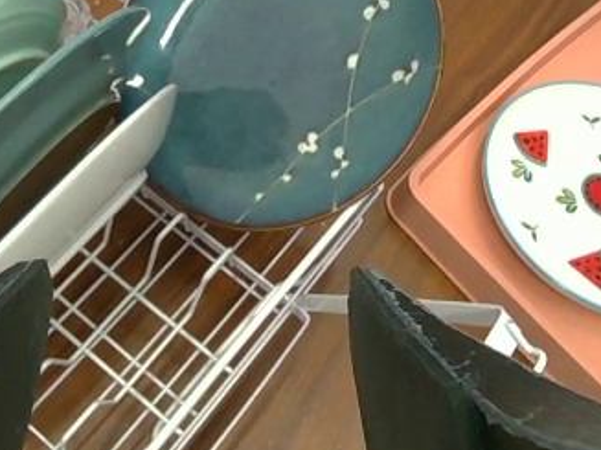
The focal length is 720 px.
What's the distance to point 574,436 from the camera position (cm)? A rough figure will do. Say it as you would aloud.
Seven centimetres.
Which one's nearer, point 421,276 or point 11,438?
Point 11,438.
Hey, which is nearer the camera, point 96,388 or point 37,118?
Point 37,118.
